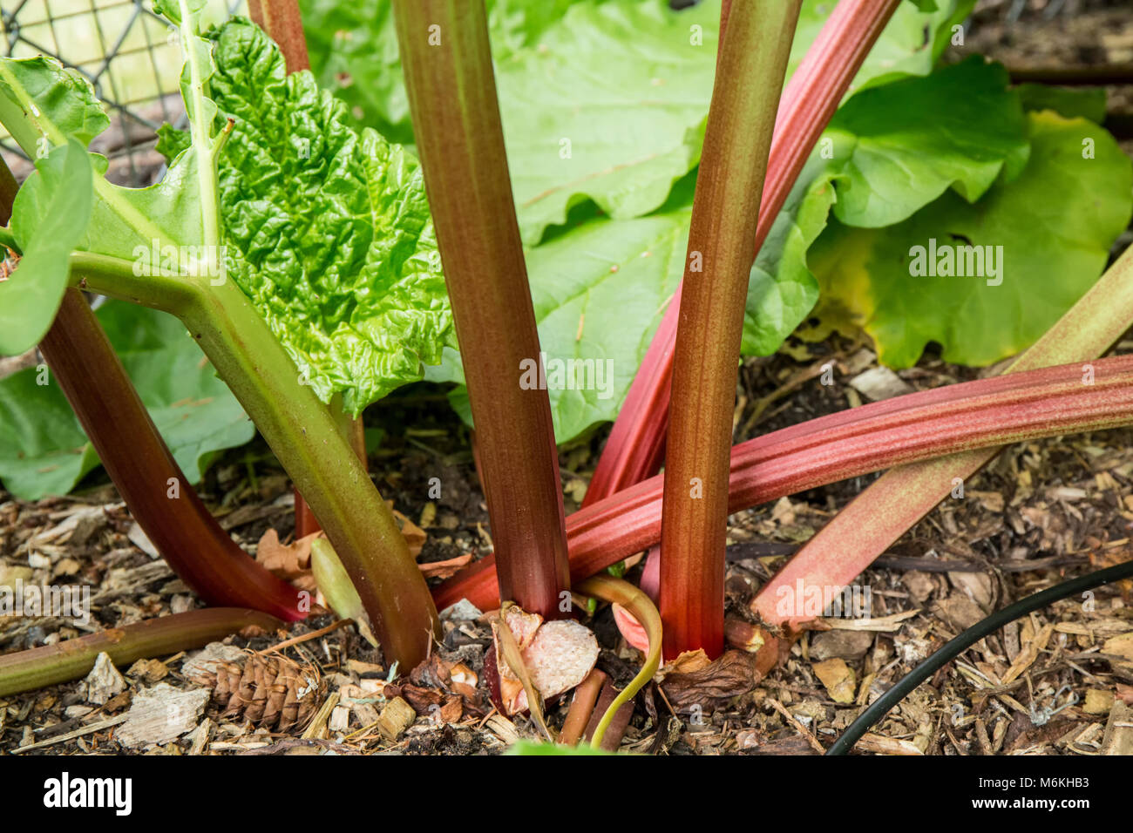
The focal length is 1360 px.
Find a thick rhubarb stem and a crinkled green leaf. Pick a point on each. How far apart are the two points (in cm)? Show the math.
Thick rhubarb stem: pixel (293, 442), depth ≈ 52.5 cm
Crinkled green leaf: pixel (325, 226), depth ≈ 58.0 cm
Gap in the image plane ≈ 9.1 cm
Depth gap = 58.0 - 52.5 = 5.5 cm
Total distance = sqrt(gap in the image plane^2 + depth gap^2) = sqrt(9.1^2 + 5.5^2) = 10.6 cm
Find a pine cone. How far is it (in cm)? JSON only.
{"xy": [267, 690], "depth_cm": 57.8}
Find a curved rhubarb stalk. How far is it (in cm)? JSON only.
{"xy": [153, 470], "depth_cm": 58.9}
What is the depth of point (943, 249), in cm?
77.3
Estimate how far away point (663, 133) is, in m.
0.794
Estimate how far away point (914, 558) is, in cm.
65.0
